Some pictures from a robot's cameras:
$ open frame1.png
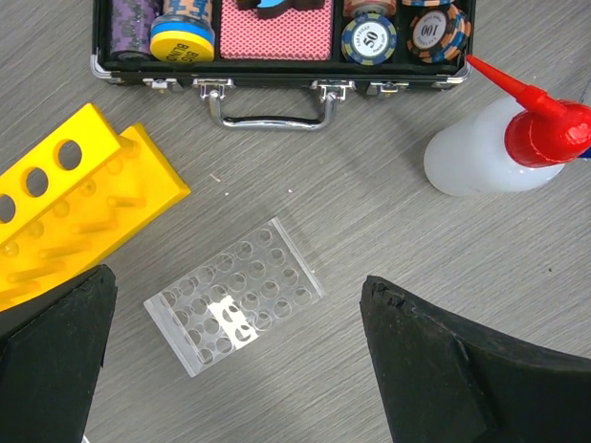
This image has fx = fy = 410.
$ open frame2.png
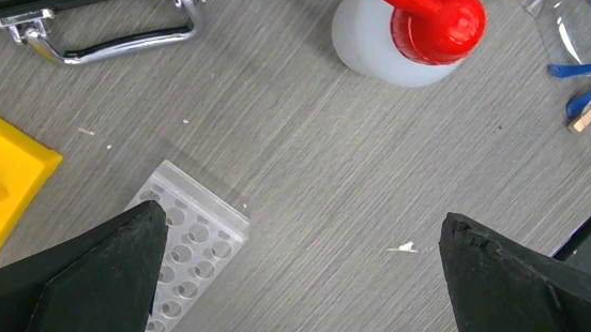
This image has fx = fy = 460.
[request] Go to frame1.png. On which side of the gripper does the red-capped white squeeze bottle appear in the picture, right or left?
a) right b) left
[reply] a
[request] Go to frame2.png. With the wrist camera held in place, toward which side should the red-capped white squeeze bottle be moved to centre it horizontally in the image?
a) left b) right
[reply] a
